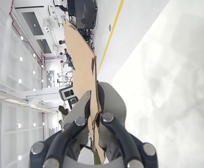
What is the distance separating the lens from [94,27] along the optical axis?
400.5 cm

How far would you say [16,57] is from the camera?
5.500 meters

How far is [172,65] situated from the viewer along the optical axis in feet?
1.011

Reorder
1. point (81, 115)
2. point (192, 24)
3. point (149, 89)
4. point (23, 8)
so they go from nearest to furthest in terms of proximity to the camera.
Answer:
point (81, 115), point (192, 24), point (149, 89), point (23, 8)

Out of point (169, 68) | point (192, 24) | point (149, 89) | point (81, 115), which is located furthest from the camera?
point (149, 89)

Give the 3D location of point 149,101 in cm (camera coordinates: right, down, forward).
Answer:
(17.7, 6.4, 42.1)

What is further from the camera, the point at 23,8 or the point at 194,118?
the point at 23,8

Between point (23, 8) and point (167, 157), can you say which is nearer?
point (167, 157)

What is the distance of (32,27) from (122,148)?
29.521ft

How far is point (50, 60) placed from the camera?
25.462 ft

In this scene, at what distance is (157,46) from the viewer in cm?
35.3

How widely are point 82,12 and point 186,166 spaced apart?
4115 mm

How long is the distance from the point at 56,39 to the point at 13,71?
326.9cm

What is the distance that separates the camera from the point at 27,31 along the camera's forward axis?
6.784 metres

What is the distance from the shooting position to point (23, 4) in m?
5.873

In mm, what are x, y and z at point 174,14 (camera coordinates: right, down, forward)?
(182, -178, 281)

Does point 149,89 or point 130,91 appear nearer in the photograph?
point 149,89

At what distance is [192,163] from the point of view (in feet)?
0.854

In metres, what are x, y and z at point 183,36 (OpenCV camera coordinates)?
(0.193, -0.113, 0.266)

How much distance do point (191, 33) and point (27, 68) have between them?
784.5cm

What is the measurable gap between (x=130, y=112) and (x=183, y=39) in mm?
412

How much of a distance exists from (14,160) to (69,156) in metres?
6.468

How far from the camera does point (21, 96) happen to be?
5.257 meters
